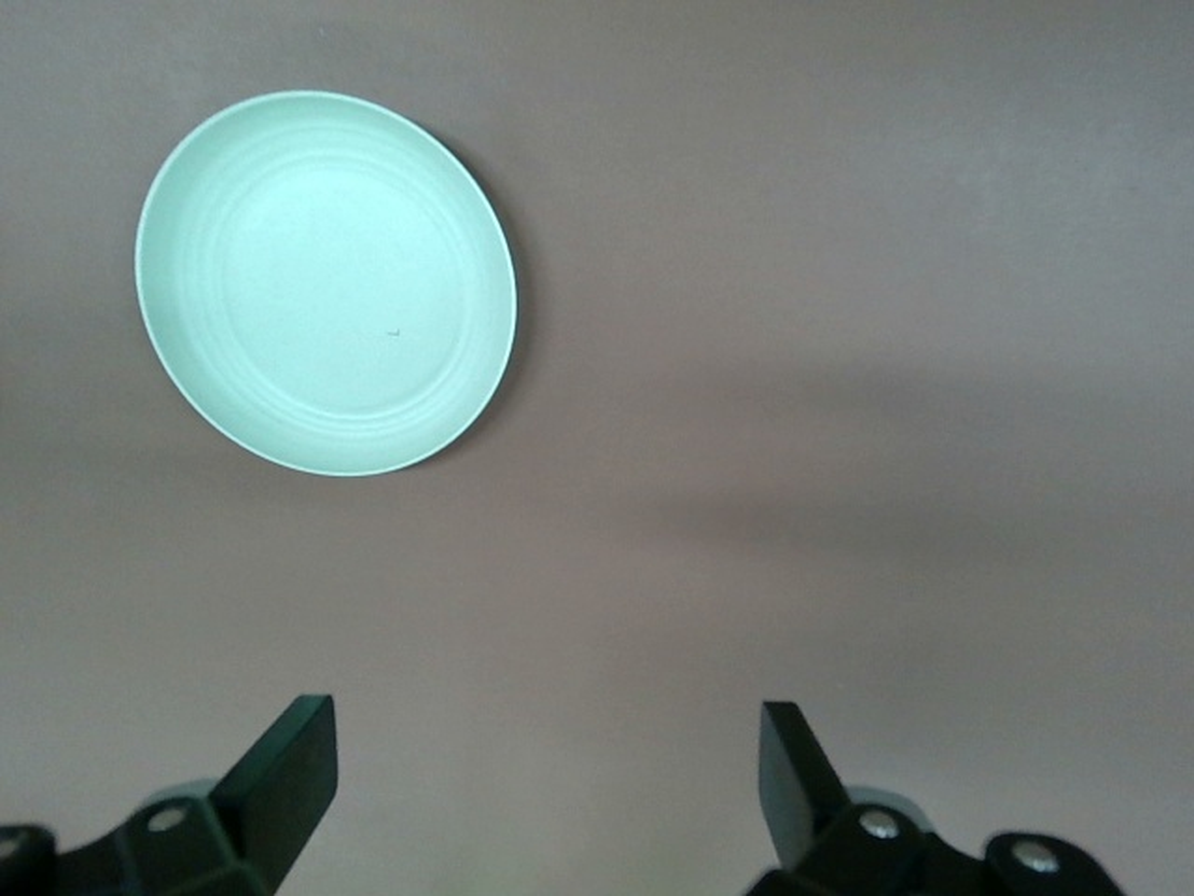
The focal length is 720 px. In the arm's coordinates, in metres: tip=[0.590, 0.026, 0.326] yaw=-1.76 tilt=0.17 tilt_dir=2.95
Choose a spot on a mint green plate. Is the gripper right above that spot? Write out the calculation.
Mint green plate: at (325, 269)
Where the gripper would land: (580, 403)
Offset right in the picture: about -0.156 m
Offset up in the picture: about 0.088 m
Picture right, in the arm's axes = (cos(yaw), sin(yaw)) = (cos(-1.76), sin(-1.76)) = (-0.188, -0.982)
Picture up, in the arm's axes = (-sin(yaw), cos(yaw)) = (0.982, -0.188)
Move = offset right * picture right + offset up * picture up = -0.156 * (-0.188, -0.982) + 0.088 * (0.982, -0.188) = (0.116, 0.137) m
New position = tip + move = (0.590, 0.026) + (0.116, 0.137) = (0.706, 0.163) m
Distance to move = sqrt(0.116^2 + 0.137^2) = 0.180 m
Lined up (within 0.02 m)? 0.180 >= 0.02, so no
